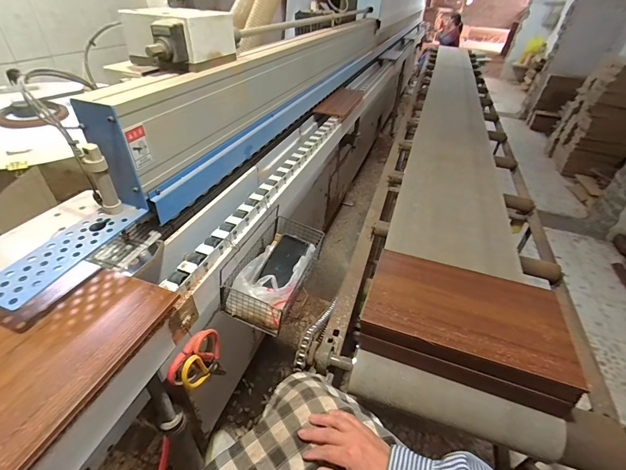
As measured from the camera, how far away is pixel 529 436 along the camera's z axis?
58.8 centimetres

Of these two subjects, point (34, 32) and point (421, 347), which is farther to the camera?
point (34, 32)

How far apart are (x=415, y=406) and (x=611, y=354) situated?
1.80 m

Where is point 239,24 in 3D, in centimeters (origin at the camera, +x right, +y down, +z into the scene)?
(-39.0, -111.6, 167.5)

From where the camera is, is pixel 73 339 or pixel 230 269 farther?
pixel 230 269

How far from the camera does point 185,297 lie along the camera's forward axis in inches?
20.62

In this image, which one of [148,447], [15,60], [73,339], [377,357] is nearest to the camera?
[73,339]

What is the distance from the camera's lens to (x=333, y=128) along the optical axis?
1.16m

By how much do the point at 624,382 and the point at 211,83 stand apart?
2263 mm

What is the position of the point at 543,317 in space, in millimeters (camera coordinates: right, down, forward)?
(473, 170, 646)

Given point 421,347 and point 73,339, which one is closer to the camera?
point 73,339

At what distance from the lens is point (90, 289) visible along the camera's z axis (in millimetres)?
505

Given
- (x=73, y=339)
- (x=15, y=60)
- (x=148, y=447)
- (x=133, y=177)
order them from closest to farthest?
(x=73, y=339) < (x=133, y=177) < (x=148, y=447) < (x=15, y=60)

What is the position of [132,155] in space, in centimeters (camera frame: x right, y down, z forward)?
(-28.4, -12.5, 49.6)

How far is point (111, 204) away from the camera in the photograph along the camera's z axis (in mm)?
532

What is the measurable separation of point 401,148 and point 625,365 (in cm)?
164.2

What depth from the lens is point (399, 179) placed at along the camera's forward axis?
1.41 metres

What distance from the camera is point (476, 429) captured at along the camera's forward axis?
0.61 meters

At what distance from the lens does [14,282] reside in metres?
0.42

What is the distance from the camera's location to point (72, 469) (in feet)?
1.32

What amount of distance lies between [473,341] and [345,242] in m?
1.59

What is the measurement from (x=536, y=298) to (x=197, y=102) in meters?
0.83

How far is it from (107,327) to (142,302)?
0.173ft
